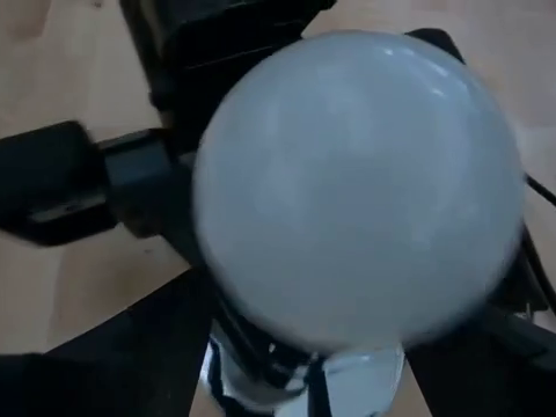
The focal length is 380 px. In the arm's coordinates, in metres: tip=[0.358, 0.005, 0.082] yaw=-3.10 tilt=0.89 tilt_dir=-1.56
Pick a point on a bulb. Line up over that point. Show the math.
Bulb: pixel (359, 173)
Where the gripper would land: (280, 337)
Error right in the image ≈ 0.003 m
Error up in the image ≈ -0.001 m
Image right, in the arm's axes = (cos(yaw), sin(yaw)) = (cos(-3.10), sin(-3.10)) = (-0.999, -0.042)
Image up, in the arm's axes = (-sin(yaw), cos(yaw)) = (0.042, -0.999)
Move = error right × image right + error up × image up = 0.003 × (-0.999, -0.042) + (-0.001) × (0.042, -0.999) = (-0.003, 0.001) m
Target = tip + move = (0.358, 0.005) + (-0.003, 0.001) = (0.355, 0.006) m
Length of the move = √((-0.003)² + 0.001²) = 0.003 m
Lined up before the move (within 0.02 m)? 0.003 < 0.02, so yes
